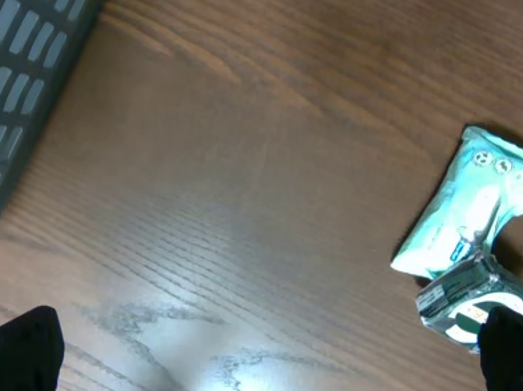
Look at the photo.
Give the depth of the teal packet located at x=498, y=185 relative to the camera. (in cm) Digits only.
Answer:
31.0
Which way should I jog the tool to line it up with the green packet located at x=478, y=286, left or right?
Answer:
right
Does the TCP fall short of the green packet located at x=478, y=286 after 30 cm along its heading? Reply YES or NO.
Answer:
NO
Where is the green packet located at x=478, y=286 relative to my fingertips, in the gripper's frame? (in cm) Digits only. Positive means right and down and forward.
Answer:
(14.3, 11.9, 15.7)
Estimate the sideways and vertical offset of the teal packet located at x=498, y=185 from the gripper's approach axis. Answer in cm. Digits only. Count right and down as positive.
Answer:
(16.8, 6.7)
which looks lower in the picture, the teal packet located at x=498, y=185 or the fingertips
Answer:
the fingertips
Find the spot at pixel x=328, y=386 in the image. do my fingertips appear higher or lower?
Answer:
higher
